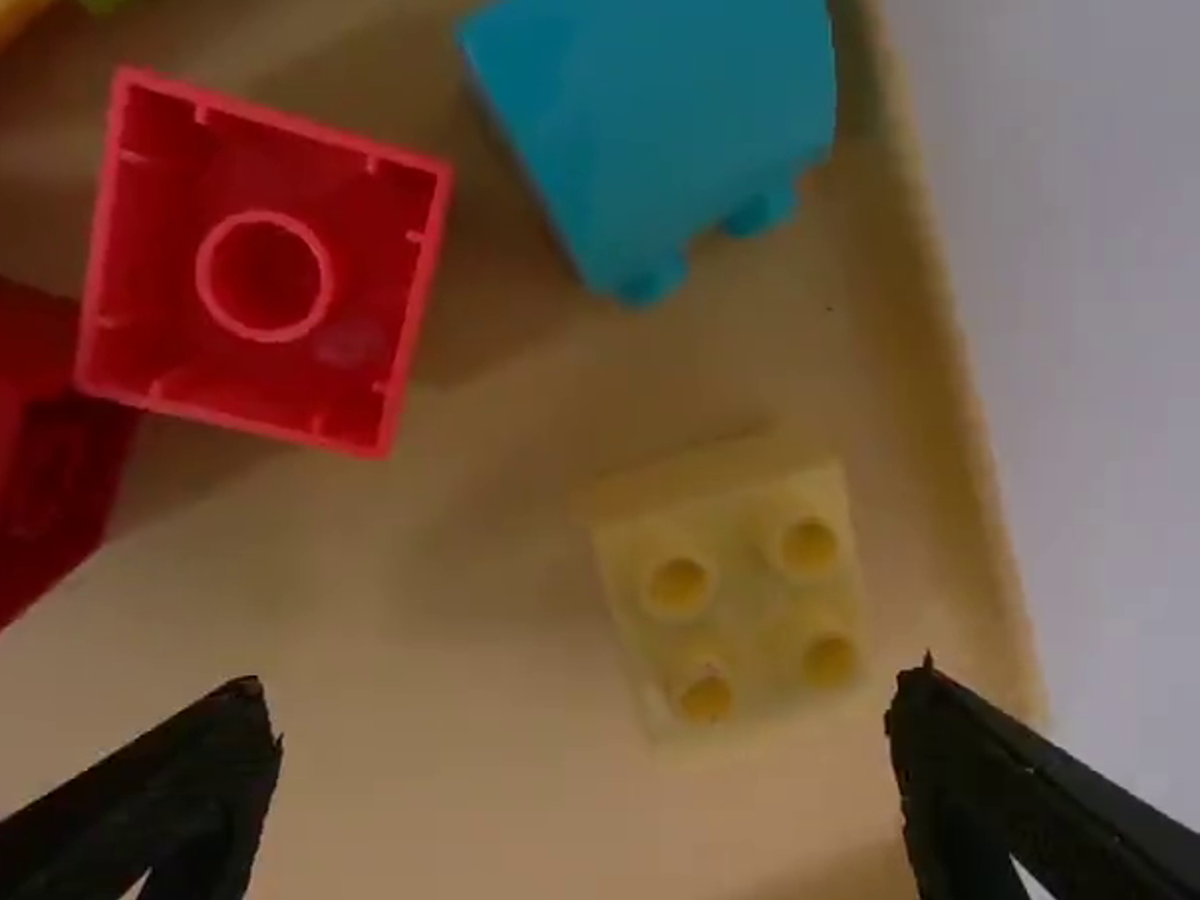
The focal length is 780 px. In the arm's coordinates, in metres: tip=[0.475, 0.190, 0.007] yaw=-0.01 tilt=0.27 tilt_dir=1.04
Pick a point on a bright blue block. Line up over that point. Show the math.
Bright blue block: pixel (652, 104)
Where the gripper would land: (564, 629)
Offset right in the image ≈ 0.006 m
Offset up in the image ≈ 0.069 m
Image right, in the arm's axes = (cos(yaw), sin(yaw)) = (cos(-0.01), sin(-0.01)) = (1.000, -0.010)
Image up, in the arm's axes = (-sin(yaw), cos(yaw)) = (0.010, 1.000)
Move = offset right × image right + offset up × image up = 0.006 × (1.000, -0.010) + 0.069 × (0.010, 1.000) = (0.007, 0.069) m
Target = tip + move = (0.475, 0.190) + (0.007, 0.069) = (0.482, 0.259) m
Distance to move = √(0.007² + 0.069²) = 0.069 m
Lined up to begin with (within 0.02 m)? 0.069 ≥ 0.02, so no
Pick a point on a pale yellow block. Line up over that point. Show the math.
Pale yellow block: pixel (736, 597)
Where the gripper would land: (564, 629)
Offset right in the image ≈ 0.020 m
Offset up in the image ≈ 0.013 m
Image right, in the arm's axes = (cos(yaw), sin(yaw)) = (cos(-0.01), sin(-0.01)) = (1.000, -0.010)
Image up, in the arm's axes = (-sin(yaw), cos(yaw)) = (0.010, 1.000)
Move = offset right × image right + offset up × image up = 0.020 × (1.000, -0.010) + 0.013 × (0.010, 1.000) = (0.020, 0.013) m
Target = tip + move = (0.475, 0.190) + (0.020, 0.013) = (0.495, 0.203) m
Distance to move = √(0.020² + 0.013²) = 0.024 m
Lined up to begin with (within 0.02 m)? 0.024 ≥ 0.02, so no
